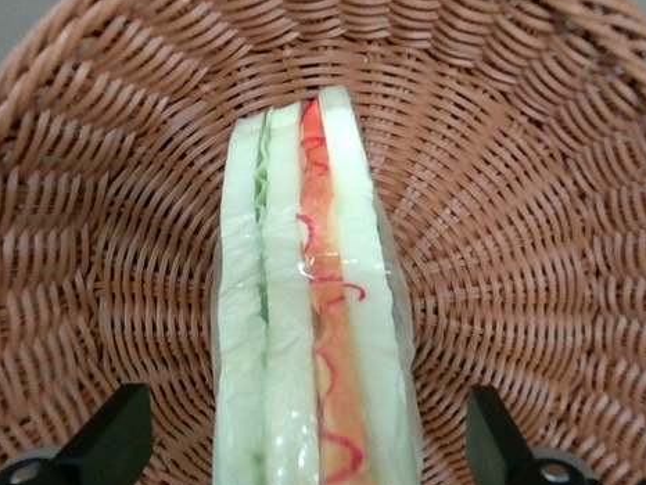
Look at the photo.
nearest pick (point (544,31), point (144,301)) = point (544,31)
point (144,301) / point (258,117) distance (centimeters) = 10.5
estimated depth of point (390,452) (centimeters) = 12.7
